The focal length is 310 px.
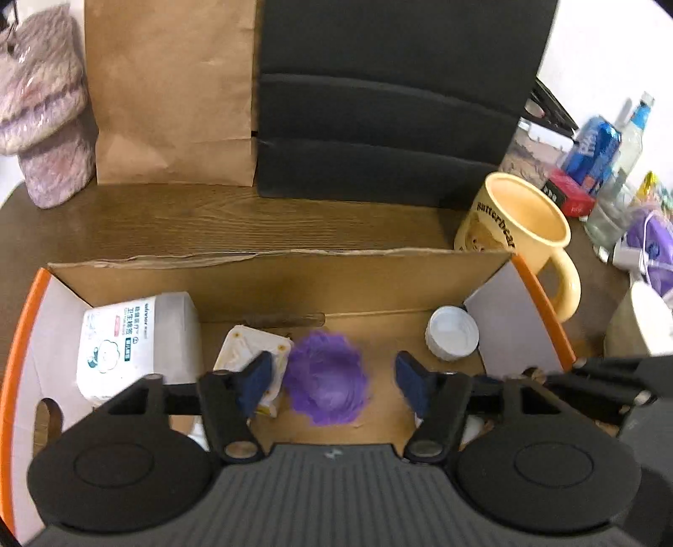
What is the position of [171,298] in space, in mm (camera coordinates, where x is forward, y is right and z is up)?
(169, -98, -11)

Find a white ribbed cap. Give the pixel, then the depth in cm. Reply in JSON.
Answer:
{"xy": [452, 339], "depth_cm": 21.3}

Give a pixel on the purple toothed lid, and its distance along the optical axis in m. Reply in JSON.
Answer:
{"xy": [326, 381], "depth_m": 0.170}

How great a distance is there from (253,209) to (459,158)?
215 mm

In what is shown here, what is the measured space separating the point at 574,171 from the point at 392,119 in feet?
1.31

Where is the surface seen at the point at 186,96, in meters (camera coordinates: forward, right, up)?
(0.240, -0.144, 0.177)

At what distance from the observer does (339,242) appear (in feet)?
0.93

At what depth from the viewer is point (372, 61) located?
0.691 ft

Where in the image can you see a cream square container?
[253, 349]

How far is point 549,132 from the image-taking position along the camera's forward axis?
260 mm

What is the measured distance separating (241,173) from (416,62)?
0.20 metres

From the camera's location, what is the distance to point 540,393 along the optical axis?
0.08 meters

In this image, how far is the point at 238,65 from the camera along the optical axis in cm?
22.5

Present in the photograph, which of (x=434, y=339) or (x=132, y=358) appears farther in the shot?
(x=434, y=339)

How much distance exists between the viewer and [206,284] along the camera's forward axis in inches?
7.07

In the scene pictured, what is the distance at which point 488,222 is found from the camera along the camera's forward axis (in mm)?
236

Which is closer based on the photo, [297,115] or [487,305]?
[487,305]

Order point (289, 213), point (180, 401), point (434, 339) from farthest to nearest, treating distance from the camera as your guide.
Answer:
1. point (289, 213)
2. point (434, 339)
3. point (180, 401)

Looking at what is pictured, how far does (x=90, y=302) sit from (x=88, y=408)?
74 millimetres

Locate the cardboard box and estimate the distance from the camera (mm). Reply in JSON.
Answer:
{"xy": [269, 269], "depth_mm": 180}

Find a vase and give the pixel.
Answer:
(46,110)

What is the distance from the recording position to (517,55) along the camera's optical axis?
19.4 cm

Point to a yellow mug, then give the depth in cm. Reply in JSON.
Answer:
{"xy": [522, 227], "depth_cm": 21.3}
